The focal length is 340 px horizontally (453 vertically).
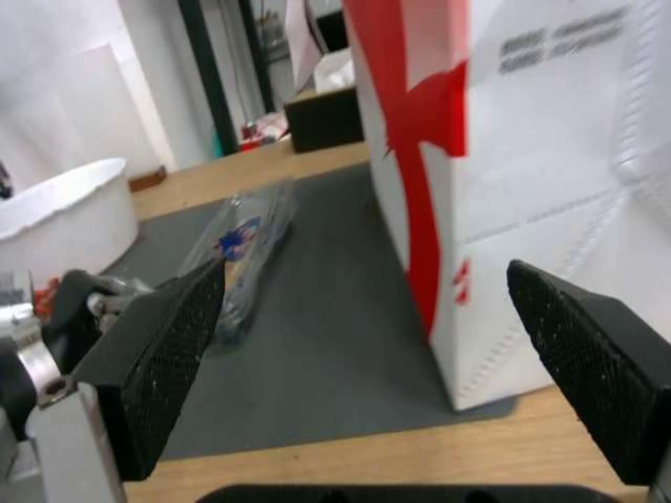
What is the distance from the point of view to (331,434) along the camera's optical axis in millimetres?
234

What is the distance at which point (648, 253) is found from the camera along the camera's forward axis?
0.187 m

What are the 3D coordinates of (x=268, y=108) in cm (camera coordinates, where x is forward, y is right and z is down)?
(142.3, -28.4, -46.0)

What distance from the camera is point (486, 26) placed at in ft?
0.442

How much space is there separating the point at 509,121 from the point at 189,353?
0.147m

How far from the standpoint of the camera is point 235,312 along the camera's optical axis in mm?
310

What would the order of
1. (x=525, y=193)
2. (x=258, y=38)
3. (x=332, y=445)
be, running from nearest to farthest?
(x=525, y=193)
(x=332, y=445)
(x=258, y=38)

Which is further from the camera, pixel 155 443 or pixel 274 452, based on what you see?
pixel 274 452

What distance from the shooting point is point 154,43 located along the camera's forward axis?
0.799 metres

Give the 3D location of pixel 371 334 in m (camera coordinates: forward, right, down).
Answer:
(0.290, 0.030, 0.051)

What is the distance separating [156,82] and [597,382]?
36.38 inches

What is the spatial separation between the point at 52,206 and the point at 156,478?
1.772 ft

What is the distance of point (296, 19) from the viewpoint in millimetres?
201

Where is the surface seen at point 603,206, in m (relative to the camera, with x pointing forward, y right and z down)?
(0.174, 0.139, -0.019)

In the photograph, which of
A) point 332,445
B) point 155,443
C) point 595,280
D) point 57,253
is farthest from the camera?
point 57,253

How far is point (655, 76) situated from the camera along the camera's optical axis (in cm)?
15.3

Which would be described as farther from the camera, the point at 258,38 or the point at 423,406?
the point at 258,38

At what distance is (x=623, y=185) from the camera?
17.2 cm

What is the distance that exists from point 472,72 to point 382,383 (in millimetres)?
172

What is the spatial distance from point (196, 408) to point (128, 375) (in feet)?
0.782

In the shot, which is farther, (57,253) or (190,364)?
(57,253)

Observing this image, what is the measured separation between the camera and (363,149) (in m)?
0.612

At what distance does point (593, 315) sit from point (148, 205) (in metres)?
0.750
